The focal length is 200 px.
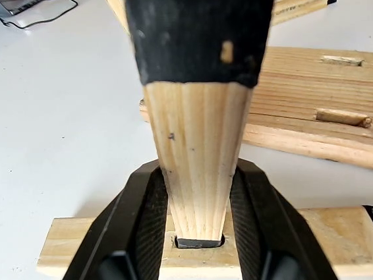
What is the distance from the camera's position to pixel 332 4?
0.32m

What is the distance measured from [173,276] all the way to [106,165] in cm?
10.6

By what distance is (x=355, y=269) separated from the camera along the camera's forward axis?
0.10 m

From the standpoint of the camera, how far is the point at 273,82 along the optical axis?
0.18m

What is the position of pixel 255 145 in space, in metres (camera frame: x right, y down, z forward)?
(0.058, 0.005, 0.167)

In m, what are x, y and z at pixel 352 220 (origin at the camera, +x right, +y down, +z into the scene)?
(0.093, 0.045, 0.108)

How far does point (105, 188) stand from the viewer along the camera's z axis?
161 mm

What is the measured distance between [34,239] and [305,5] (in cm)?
43.1

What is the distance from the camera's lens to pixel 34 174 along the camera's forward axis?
0.18 meters

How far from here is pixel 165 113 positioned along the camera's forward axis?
57mm

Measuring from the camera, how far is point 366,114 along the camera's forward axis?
0.476ft

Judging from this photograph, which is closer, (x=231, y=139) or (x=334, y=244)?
(x=231, y=139)

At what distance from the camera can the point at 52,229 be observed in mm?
136

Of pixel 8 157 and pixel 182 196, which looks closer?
pixel 182 196

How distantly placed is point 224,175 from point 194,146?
18 mm

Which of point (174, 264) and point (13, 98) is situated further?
point (13, 98)

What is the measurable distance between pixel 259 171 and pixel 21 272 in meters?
0.16
